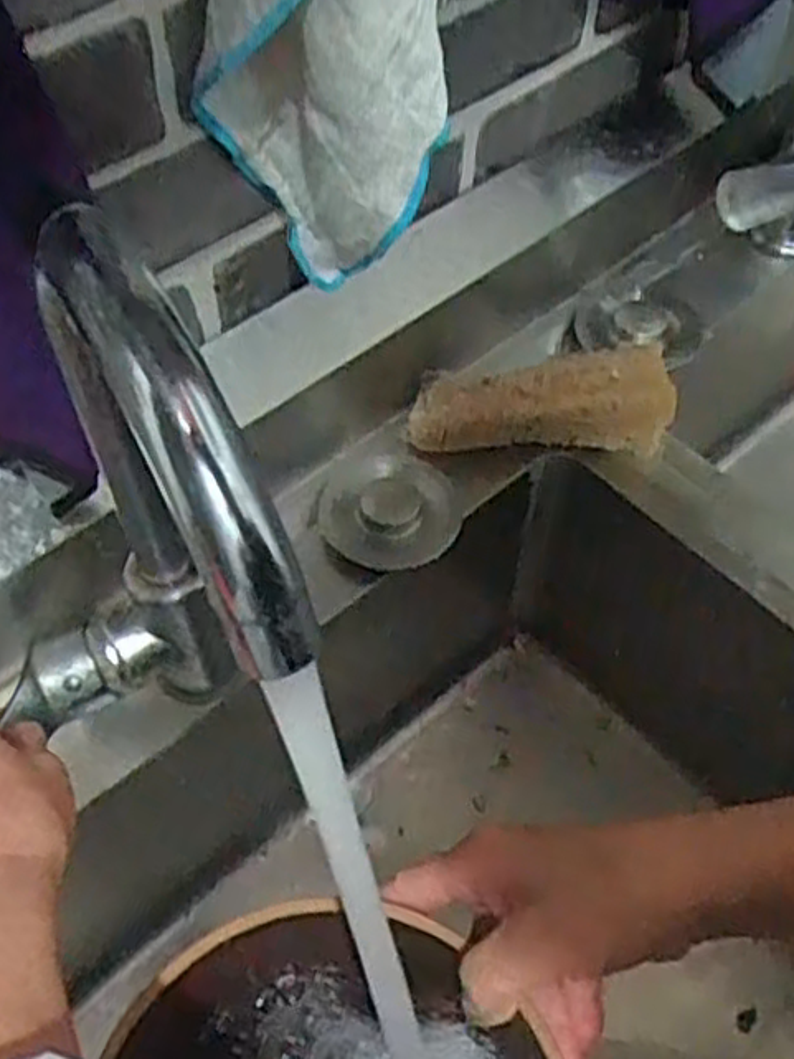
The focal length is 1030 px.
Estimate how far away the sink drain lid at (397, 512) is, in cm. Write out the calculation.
Endpoints: (315, 513), (462, 513)
Physical size ≈ 8.9 cm
Apparent size = 462 − 315 = 147 px
Depth = focal length × physical size ÷ apparent size = 1030 × 8.9 ÷ 147 = 62.4 cm
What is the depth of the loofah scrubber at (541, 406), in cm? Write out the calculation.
Endpoints: (415, 399), (678, 399)
Physical size ≈ 16.5 cm
Apparent size = 678 − 415 = 263 px
Depth = focal length × physical size ÷ apparent size = 1030 × 16.5 ÷ 263 = 64.6 cm
